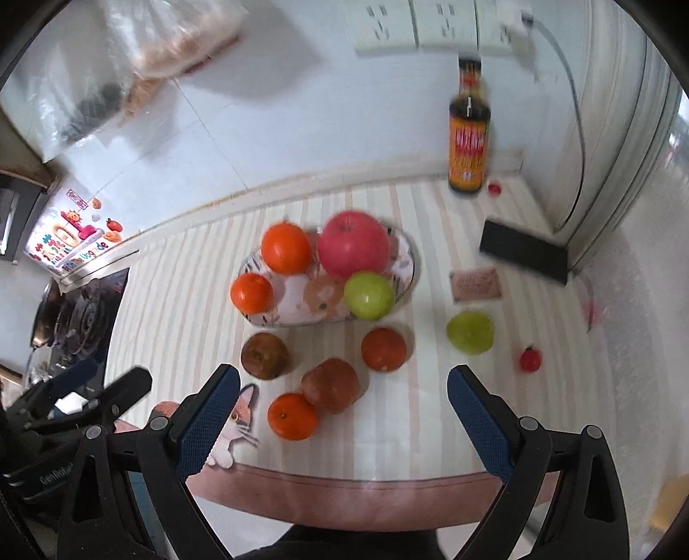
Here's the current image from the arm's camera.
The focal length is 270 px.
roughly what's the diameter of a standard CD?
A standard CD is 12 cm across.
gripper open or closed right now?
open
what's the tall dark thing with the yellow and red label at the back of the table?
It's a bottle, probably some kind of sauce.
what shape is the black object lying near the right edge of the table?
It's a flat rectangle.
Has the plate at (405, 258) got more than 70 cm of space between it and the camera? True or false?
False
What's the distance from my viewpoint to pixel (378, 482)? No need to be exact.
25 cm
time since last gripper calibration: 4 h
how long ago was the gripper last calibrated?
It was last calibrated 4 hours ago.
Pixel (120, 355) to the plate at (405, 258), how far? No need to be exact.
64 cm
